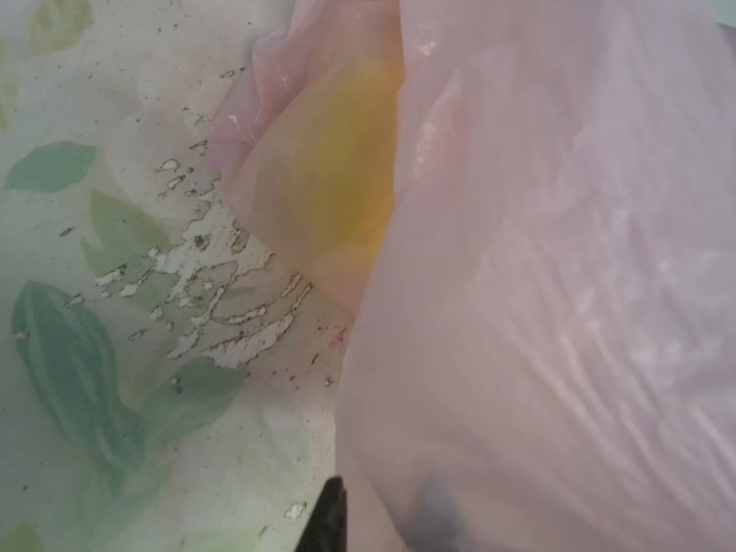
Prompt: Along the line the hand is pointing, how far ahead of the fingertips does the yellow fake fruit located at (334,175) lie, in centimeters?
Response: 7.8 centimeters

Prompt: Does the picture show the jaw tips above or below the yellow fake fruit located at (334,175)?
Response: below

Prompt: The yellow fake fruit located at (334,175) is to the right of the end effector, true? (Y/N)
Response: N

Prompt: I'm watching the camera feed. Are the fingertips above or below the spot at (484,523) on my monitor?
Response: above

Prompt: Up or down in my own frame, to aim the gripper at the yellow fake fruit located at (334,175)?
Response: up

